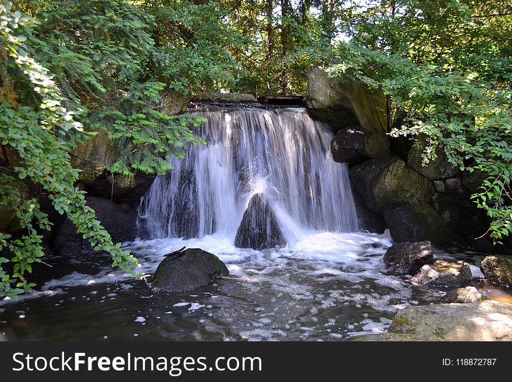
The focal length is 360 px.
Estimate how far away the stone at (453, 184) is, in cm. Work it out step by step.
Edge pixels: (444, 183), (461, 183)
Real size ≈ 39.3 cm
Size in the image = 461 − 444 = 17 px
Distance from the camera = focal length × real size ÷ size in the image = 360 × 39.3 ÷ 17 = 832.2 cm
